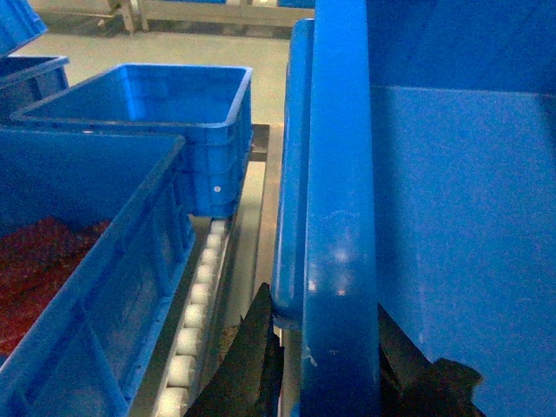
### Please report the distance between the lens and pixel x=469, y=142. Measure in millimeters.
The depth is 274 millimeters.

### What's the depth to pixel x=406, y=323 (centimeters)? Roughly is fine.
Somewhere near 22 centimeters.

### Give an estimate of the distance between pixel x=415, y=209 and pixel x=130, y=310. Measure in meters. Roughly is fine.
Looks like 0.26 meters.

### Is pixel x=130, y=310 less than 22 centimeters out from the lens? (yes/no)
no

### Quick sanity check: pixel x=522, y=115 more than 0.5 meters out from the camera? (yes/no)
no

